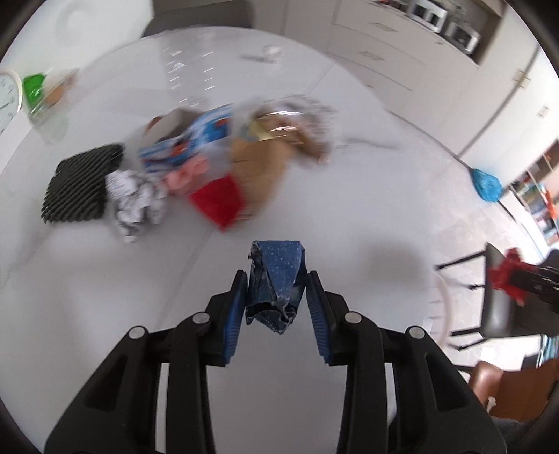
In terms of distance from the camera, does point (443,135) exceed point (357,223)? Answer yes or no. yes
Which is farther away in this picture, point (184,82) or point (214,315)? point (184,82)
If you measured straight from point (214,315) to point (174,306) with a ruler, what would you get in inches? 4.0 inches
